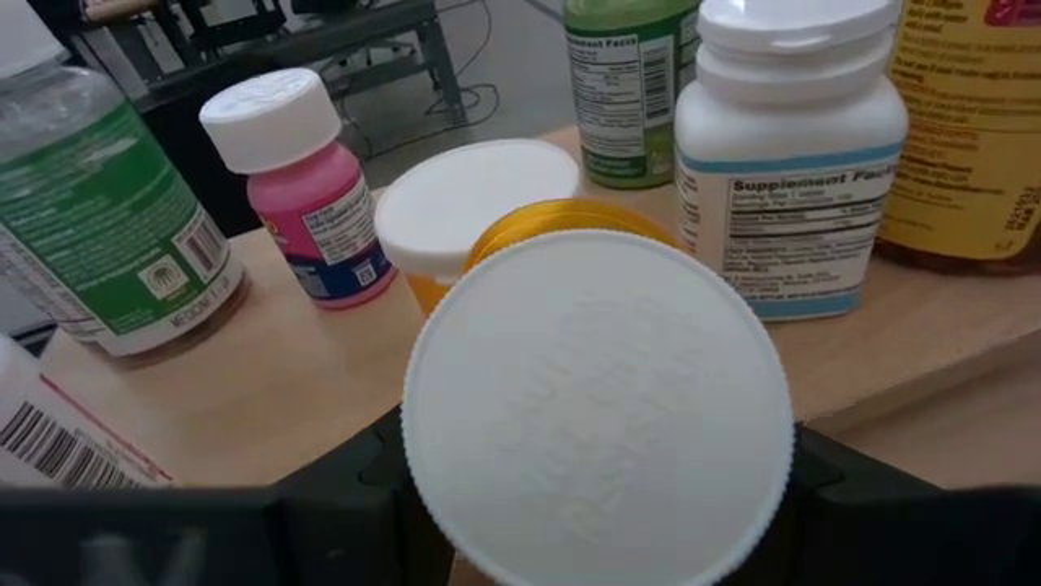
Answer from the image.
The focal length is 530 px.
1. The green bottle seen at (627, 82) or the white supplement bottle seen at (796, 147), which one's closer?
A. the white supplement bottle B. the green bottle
A
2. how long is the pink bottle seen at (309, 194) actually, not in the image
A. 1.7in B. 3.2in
B
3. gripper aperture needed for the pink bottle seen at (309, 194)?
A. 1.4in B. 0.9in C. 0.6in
A
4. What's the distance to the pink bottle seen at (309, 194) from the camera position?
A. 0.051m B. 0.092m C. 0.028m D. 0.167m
D
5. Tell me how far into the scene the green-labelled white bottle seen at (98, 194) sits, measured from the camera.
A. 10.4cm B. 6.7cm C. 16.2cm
C
